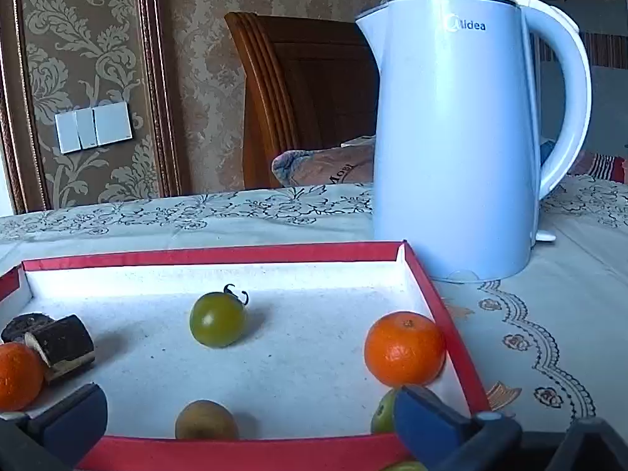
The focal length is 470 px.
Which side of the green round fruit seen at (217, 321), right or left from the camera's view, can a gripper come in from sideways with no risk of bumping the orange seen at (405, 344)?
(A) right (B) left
B
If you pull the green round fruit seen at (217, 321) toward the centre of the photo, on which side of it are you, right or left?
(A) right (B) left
A
